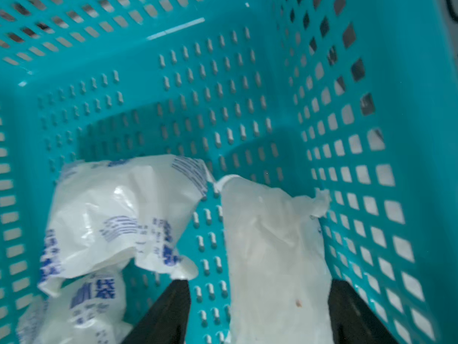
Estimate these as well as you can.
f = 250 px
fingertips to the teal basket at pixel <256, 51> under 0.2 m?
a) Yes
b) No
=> a
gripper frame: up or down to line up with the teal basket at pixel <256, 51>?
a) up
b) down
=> a
